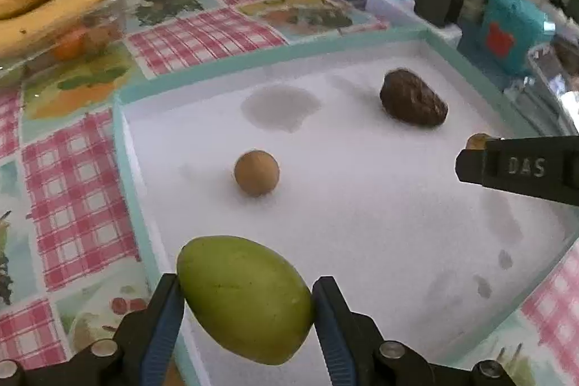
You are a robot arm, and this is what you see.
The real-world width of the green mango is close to 5.1 cm.
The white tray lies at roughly 18.4 cm from the camera.
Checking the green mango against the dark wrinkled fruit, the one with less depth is the green mango.
